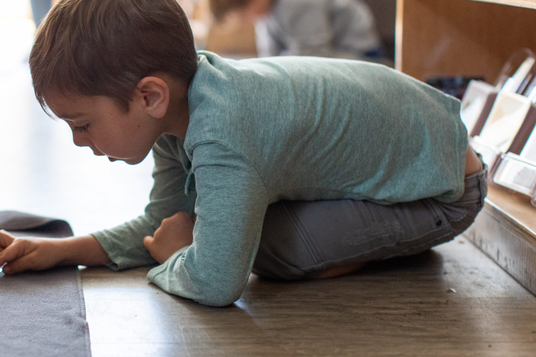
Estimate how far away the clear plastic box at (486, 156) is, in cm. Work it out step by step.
Endpoints: (472, 137), (493, 175)
Physical size ≈ 8.2 cm
Size in the image = √((493 - 472)² + (175 - 137)²) = 43 px
Focal length ≈ 820 px
Distance from the camera = focal length × physical size / size in the image = 820 × 8.2 / 43 = 156.4 cm
